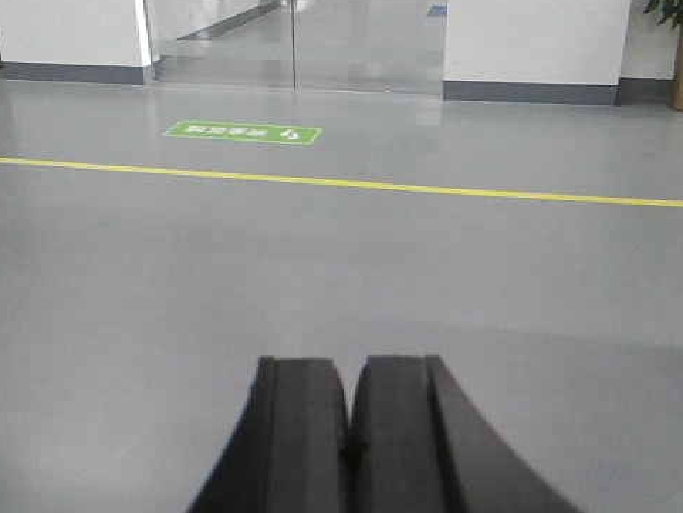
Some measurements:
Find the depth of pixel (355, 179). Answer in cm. Approx. 273.0 cm
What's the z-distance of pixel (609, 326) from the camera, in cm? Approx. 180.6 cm
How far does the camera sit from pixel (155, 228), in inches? Approx. 92.2 in
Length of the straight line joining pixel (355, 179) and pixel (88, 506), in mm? Approx. 1690 mm
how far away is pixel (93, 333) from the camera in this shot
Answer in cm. Approx. 178.9 cm
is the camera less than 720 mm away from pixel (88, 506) Nope
